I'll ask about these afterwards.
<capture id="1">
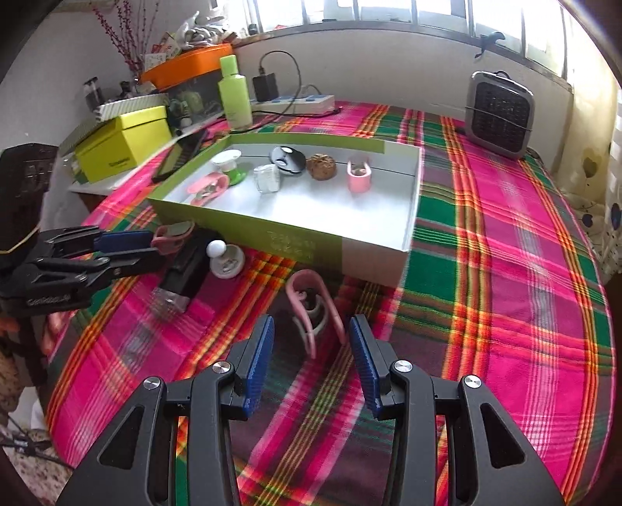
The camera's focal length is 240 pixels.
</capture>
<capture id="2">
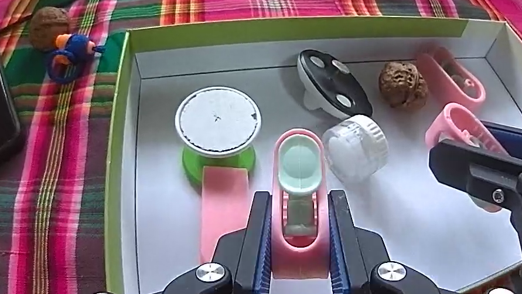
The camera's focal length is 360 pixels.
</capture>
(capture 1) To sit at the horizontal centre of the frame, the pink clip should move right.
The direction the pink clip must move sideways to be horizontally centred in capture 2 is left.
